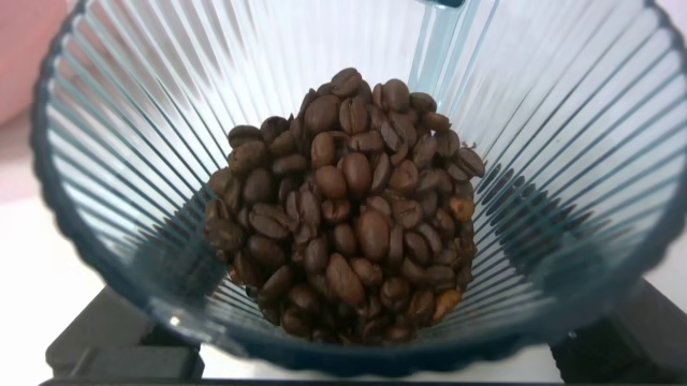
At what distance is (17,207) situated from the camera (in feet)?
0.506

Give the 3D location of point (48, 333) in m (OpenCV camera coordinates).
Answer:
(-0.108, 0.051, 0.128)

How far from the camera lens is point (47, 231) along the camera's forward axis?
14.9cm

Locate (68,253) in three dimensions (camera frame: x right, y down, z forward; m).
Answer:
(-0.114, 0.024, 0.144)

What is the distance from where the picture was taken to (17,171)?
16.4cm

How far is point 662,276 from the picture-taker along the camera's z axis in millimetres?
140

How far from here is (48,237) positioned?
0.483 ft

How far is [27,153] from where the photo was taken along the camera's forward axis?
169 millimetres

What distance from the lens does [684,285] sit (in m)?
0.139

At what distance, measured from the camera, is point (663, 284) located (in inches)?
5.45
